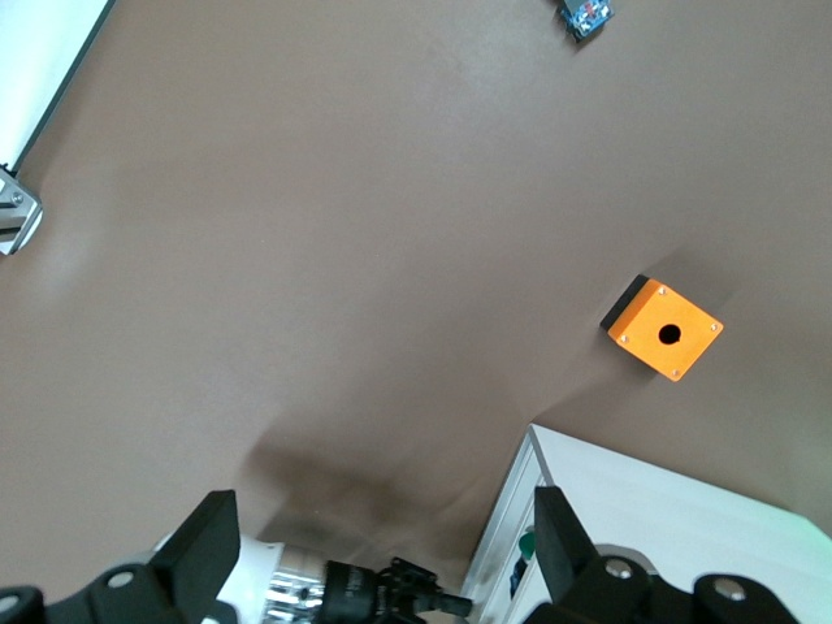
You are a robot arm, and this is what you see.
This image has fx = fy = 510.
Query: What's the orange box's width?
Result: 97 mm
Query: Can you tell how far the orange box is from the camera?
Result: 490 mm
